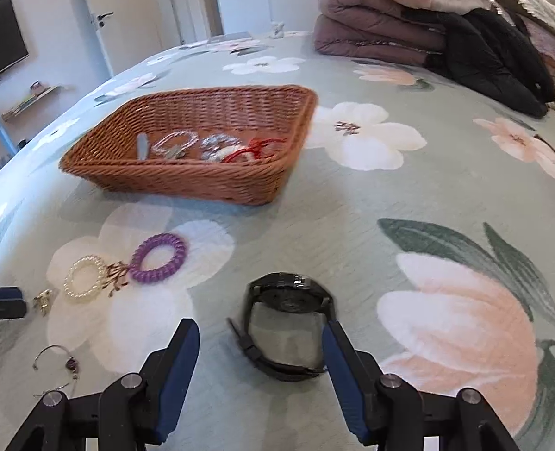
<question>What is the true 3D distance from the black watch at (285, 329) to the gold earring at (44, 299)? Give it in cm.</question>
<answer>23 centimetres</answer>
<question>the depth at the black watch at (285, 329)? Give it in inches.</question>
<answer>7 inches</answer>
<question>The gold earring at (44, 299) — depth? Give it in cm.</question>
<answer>20 centimetres</answer>
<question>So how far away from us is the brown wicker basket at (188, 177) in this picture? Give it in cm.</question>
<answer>22 centimetres</answer>
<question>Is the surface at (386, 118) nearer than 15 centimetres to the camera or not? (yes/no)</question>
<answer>no</answer>
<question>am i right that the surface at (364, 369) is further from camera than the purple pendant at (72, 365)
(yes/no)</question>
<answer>no</answer>
